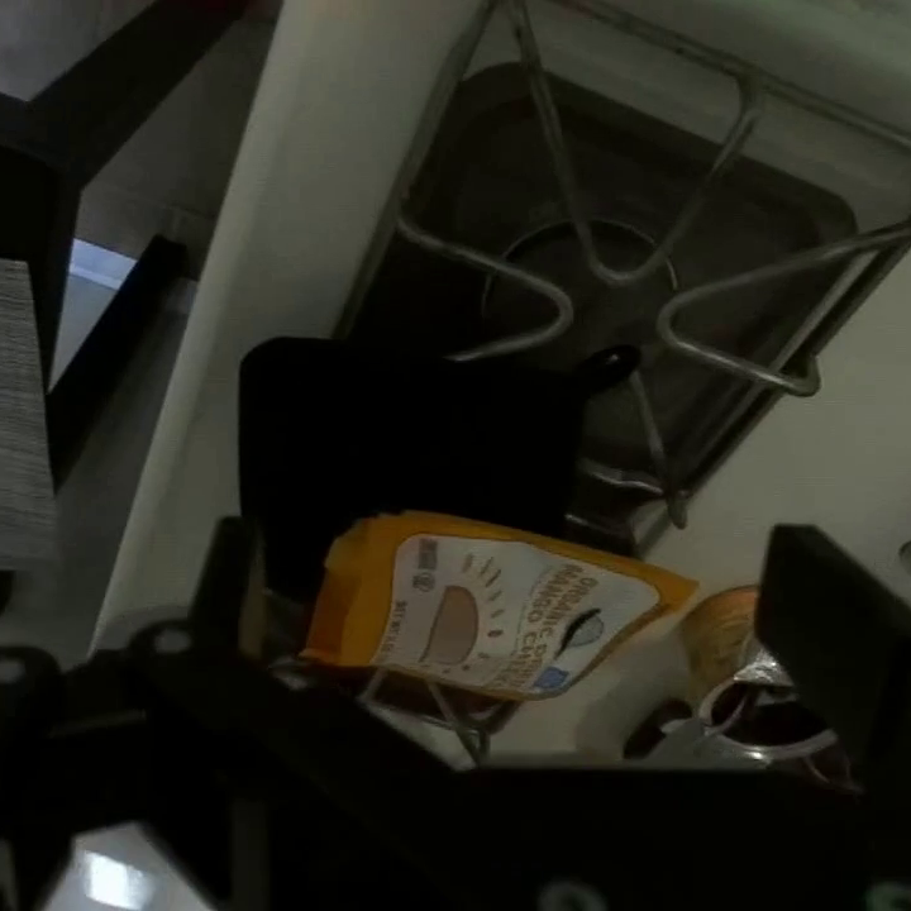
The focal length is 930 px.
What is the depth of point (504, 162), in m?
0.411
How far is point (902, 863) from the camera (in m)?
0.073
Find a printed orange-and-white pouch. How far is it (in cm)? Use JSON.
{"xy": [487, 607], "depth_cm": 51.1}
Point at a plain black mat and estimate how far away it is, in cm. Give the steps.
Position in the image: (406, 437)
Endpoints: (239, 470), (577, 476)
Size in pixels = √((577 − 239)² + (476 − 470)²) = 338 px
Physical size ≈ 16.9 cm
Depth = focal length × physical size ÷ size in pixels = 930 × 16.9 ÷ 338 = 46.5 cm
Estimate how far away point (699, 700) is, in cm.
53.6
